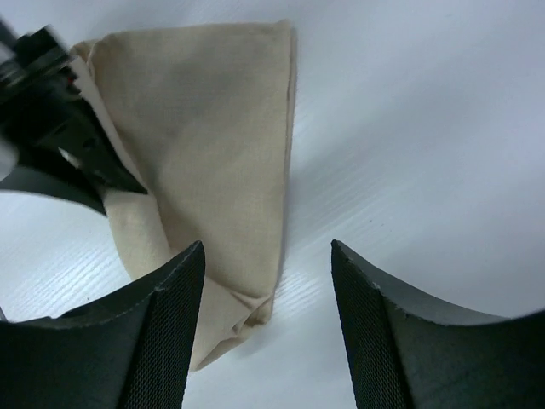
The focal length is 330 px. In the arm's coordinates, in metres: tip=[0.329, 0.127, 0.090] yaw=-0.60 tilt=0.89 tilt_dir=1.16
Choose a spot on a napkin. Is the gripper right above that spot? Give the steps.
Napkin: pixel (213, 145)
Where the gripper would land: (295, 235)
Error right in the image ~ -0.060 m
Error up in the image ~ 0.066 m
Image right, in the arm's axes = (cos(yaw), sin(yaw)) = (cos(-0.60), sin(-0.60)) = (0.825, -0.565)
Image up, in the arm's axes = (-sin(yaw), cos(yaw)) = (0.565, 0.825)
Move = error right * image right + error up * image up = -0.060 * (0.825, -0.565) + 0.066 * (0.565, 0.825) = (-0.012, 0.088) m
New position = tip + move = (0.329, 0.127) + (-0.012, 0.088) = (0.317, 0.215) m
Length of the move = sqrt((-0.012)**2 + 0.088**2) = 0.089 m
Lined up (within 0.02 m)? 0.089 >= 0.02, so no
